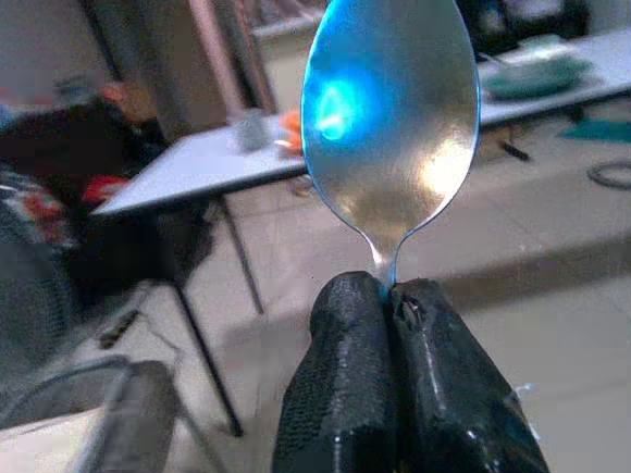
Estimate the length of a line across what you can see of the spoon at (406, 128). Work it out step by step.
Real span ≈ 4.6 cm
Opposite edges: (301, 128), (478, 128)
Span in the image = 478 − 301 = 177 px
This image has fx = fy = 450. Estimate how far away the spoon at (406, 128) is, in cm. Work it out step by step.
Depth = focal length × real span ÷ span in the image = 450 × 4.6 ÷ 177 = 11.7 cm
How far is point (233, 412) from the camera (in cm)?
105.4
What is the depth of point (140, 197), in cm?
83.0
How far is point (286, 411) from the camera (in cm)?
6.4
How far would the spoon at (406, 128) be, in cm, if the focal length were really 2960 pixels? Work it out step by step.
Depth = focal length × real span ÷ span in the image = 2960 × 4.6 ÷ 177 = 76.9 cm
